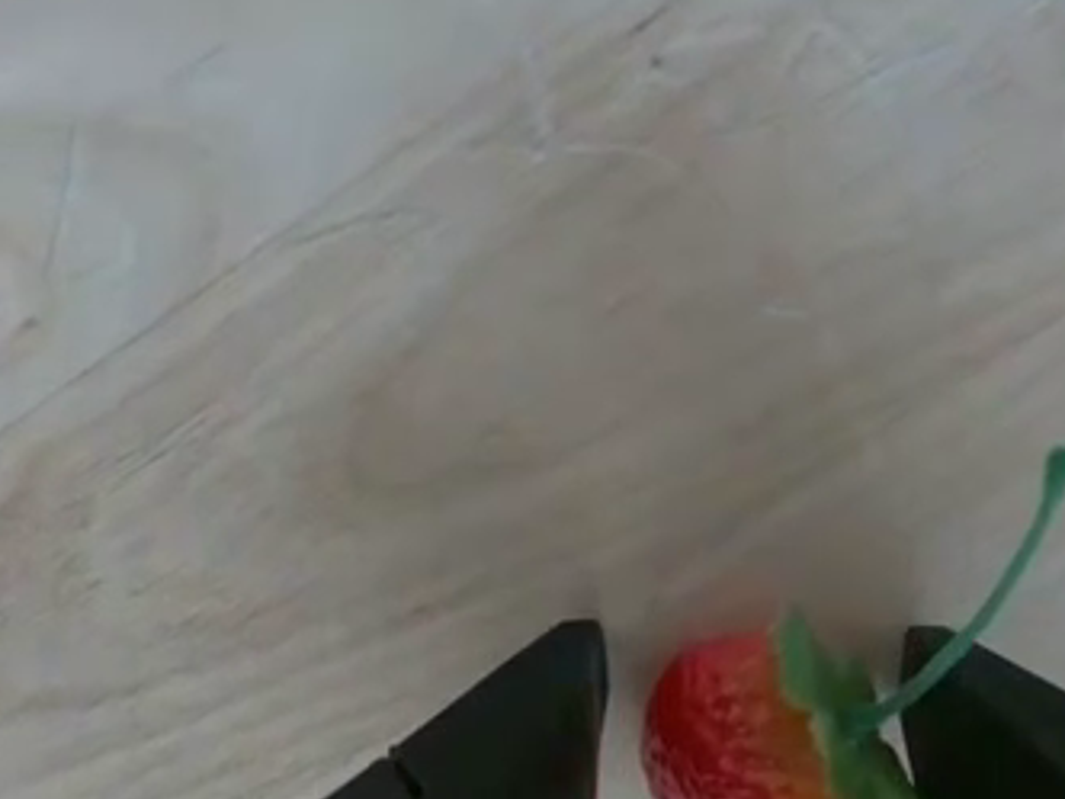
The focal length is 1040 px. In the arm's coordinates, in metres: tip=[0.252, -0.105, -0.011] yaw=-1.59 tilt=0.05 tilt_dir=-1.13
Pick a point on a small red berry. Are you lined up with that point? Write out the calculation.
Small red berry: at (752, 755)
Going straight down, the gripper lands at: (755, 680)
Error right in the picture ≈ -0.002 m
Error up in the picture ≈ -0.003 m
Picture right, in the arm's axes = (cos(yaw), sin(yaw)) = (cos(-1.59), sin(-1.59)) = (-0.019, -1.000)
Picture up, in the arm's axes = (-sin(yaw), cos(yaw)) = (1.000, -0.019)
Move = error right × picture right + error up × picture up = -0.002 × (-0.019, -1.000) + (-0.003) × (1.000, -0.019) = (-0.003, 0.002) m
Goal = tip + move = (0.252, -0.105) + (-0.003, 0.002) = (0.249, -0.103) m
Length of the move = √((-0.003)² + 0.002²) = 0.004 m
Lined up (within 0.02 m)? 0.004 < 0.02, so yes
